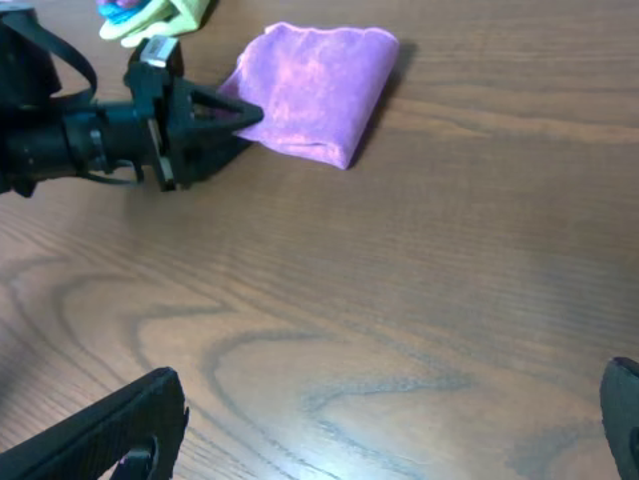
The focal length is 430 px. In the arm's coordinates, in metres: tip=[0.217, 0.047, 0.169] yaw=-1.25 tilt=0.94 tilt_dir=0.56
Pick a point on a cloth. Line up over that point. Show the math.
Cloth: pixel (310, 74)
Going straight down, the gripper lands at: (480, 436)
Offset right in the picture ≈ -0.121 m
Offset up in the picture ≈ 0.298 m
Picture right, in the arm's axes = (cos(yaw), sin(yaw)) = (cos(-1.25), sin(-1.25)) = (0.315, -0.949)
Picture up, in the arm's axes = (-sin(yaw), cos(yaw)) = (0.949, 0.315)
Move = offset right × picture right + offset up × picture up = -0.121 × (0.315, -0.949) + 0.298 × (0.949, 0.315) = (0.245, 0.209) m
Goal = tip + move = (0.217, 0.047) + (0.245, 0.209) = (0.462, 0.256) m
Distance to move = √(0.245² + 0.209²) = 0.322 m
Lined up before moving (within 0.02 m)? 0.322 ≥ 0.02, so no
